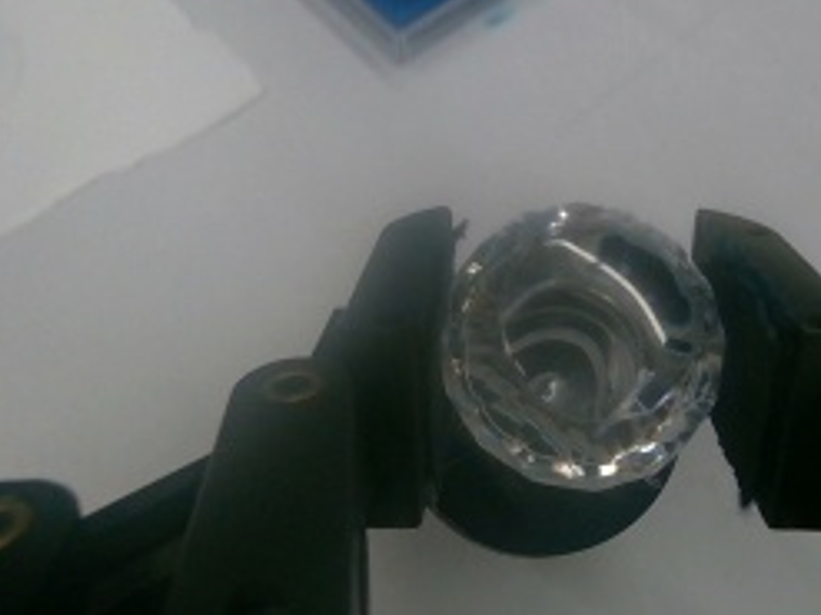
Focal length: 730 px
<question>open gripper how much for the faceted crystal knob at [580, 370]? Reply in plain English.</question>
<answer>In reality, the faceted crystal knob at [580, 370] is 1.3 inches wide.</answer>
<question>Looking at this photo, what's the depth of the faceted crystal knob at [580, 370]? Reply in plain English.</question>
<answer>Relative to the camera, the faceted crystal knob at [580, 370] sits at a depth of 3.5 inches.</answer>
